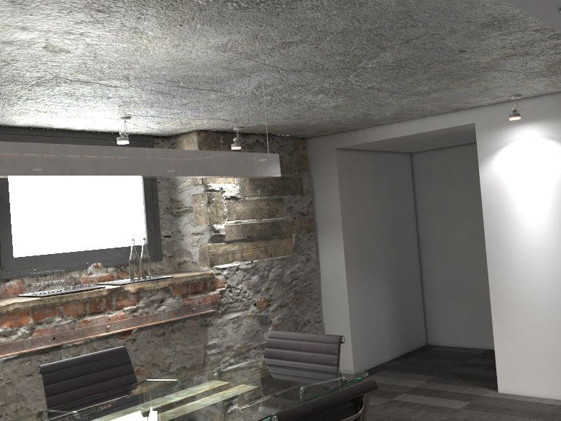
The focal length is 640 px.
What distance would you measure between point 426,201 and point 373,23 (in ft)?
14.3

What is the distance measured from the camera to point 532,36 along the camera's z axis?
2882mm

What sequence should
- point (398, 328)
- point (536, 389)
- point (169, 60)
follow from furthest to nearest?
point (398, 328) > point (536, 389) > point (169, 60)

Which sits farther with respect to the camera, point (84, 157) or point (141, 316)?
point (141, 316)

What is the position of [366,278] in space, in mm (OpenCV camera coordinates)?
(793, 631, 5910)

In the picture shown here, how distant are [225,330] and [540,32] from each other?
3.09m

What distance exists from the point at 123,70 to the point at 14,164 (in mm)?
958

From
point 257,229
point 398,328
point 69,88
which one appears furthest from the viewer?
point 398,328

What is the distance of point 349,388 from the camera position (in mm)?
2139

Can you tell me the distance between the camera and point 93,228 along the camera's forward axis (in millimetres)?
4505

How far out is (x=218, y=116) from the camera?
434 cm

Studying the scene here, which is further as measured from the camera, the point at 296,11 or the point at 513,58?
the point at 513,58

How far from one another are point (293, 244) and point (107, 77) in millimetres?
2885

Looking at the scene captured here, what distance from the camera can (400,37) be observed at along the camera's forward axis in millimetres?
2725

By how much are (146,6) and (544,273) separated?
3564mm

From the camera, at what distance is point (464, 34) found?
2756 millimetres

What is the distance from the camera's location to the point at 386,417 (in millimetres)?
4437

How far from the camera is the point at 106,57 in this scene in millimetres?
2650

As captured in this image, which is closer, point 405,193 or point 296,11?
point 296,11

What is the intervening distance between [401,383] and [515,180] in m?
1.88

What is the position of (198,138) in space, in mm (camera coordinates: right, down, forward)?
(-620, -547, 4832)

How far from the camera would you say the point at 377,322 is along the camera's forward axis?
6.01m

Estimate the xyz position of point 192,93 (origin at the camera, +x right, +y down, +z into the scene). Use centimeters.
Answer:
(-49, -65, 351)
